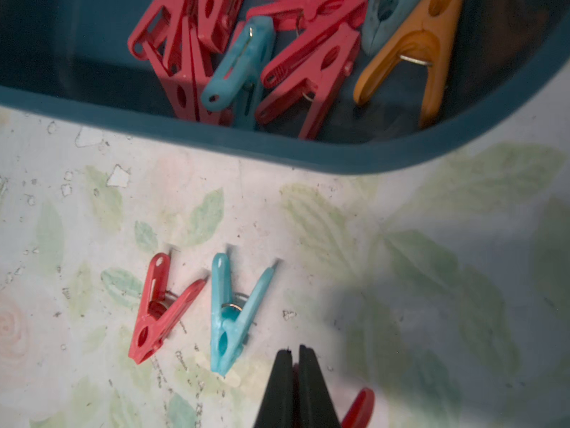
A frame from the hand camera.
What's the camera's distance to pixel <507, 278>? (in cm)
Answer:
10 centimetres
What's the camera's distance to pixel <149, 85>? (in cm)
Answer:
14 centimetres
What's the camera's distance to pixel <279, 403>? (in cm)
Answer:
7 centimetres
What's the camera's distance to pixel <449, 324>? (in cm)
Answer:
11 centimetres
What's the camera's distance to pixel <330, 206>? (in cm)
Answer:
12 centimetres
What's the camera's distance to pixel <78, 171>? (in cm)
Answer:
16 centimetres
